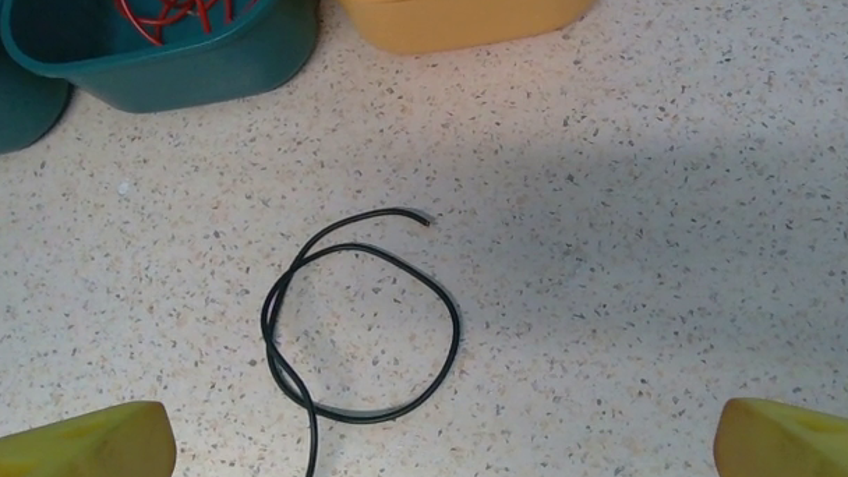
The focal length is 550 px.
[request] Is the gripper positioned left of the teal bin at (64, 29)? Yes or no?
[reply] no
[request] fingertips past the teal bin at (64, 29) after moving the gripper 0.2 meters forward? Yes or no?
[reply] no
